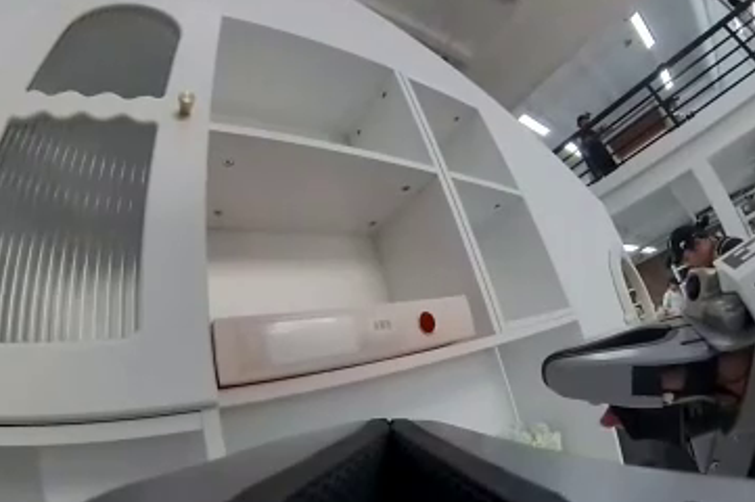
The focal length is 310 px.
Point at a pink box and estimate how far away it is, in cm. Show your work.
Location: (335, 344)
Opposite edges: (342, 310), (349, 366)
Span in pixels = √((349 - 342)² + (366 - 310)²) = 56 px
True span ≈ 5.5 cm
Depth = focal length × true span / span in pixels = 310 × 5.5 / 56 = 30.4 cm
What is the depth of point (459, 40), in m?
4.15
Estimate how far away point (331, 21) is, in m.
1.08
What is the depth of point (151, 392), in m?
0.20
